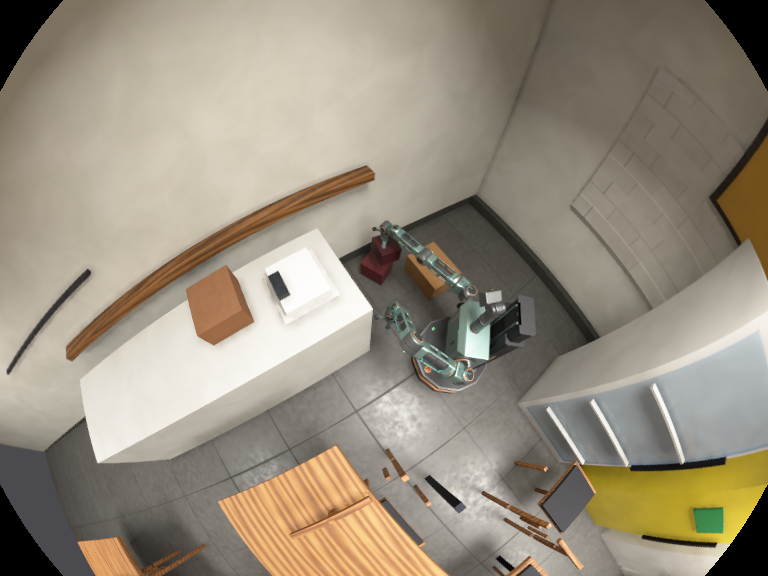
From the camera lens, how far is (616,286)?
1696mm

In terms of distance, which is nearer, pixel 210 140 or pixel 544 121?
pixel 210 140

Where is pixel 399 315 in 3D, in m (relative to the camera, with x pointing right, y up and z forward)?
(0.081, -0.143, 1.344)

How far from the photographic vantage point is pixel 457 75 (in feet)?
4.02

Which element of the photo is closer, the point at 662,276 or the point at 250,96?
the point at 250,96

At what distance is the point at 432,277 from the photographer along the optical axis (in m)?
2.10

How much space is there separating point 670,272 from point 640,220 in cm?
48.6

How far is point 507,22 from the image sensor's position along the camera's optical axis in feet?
3.02

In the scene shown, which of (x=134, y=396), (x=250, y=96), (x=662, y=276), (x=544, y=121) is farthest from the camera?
(x=544, y=121)

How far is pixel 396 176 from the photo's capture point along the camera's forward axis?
1.79 meters

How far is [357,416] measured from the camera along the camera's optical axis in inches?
69.27

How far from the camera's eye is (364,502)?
819 millimetres

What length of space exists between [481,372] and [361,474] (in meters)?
1.16

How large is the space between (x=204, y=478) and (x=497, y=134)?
3.99 m

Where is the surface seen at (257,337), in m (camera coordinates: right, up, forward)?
(-0.609, -0.238, 1.135)

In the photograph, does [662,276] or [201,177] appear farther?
[662,276]

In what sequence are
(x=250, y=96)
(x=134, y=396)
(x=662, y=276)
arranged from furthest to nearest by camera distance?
(x=662, y=276) → (x=134, y=396) → (x=250, y=96)

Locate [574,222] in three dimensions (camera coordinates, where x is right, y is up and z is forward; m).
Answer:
(1.721, 0.592, 1.858)

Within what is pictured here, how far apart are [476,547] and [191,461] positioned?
244.1 centimetres

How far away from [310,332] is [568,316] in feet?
8.38

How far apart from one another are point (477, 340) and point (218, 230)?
5.054ft

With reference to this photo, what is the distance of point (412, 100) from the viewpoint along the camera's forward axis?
4.152ft

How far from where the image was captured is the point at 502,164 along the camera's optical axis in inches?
88.23
